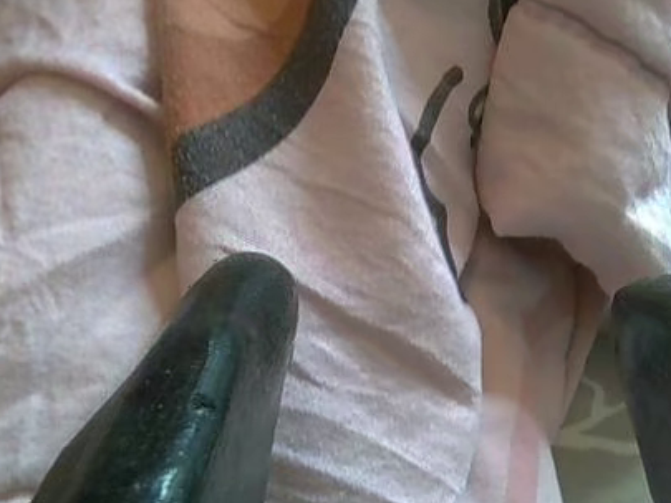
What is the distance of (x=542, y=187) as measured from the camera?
144 mm

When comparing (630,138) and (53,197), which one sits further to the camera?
(630,138)

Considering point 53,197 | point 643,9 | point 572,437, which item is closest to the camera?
point 53,197

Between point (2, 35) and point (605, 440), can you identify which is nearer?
point (2, 35)

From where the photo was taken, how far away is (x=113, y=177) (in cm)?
11.0

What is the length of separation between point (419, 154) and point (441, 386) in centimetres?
4.8

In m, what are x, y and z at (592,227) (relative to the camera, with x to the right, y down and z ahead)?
(0.058, -0.005, 0.145)

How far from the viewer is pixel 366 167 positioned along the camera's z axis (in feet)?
0.40

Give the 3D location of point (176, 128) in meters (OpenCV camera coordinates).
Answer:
(-0.026, -0.021, 0.115)

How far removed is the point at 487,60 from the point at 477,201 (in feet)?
0.11

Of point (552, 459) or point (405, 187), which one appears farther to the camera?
point (552, 459)

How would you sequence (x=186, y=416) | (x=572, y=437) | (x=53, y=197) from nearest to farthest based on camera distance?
1. (x=186, y=416)
2. (x=53, y=197)
3. (x=572, y=437)

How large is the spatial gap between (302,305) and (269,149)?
0.03 m

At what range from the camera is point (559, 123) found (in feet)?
0.47

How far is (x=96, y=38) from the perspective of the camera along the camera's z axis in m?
0.12

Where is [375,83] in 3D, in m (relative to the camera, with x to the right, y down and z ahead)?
(0.008, -0.031, 0.125)

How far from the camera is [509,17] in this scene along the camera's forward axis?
5.76 inches

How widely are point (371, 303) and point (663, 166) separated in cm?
8.1

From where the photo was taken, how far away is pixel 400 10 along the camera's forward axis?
0.443ft

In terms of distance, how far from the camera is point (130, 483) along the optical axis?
0.194 feet

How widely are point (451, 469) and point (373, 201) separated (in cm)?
5.2

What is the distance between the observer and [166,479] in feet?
0.20
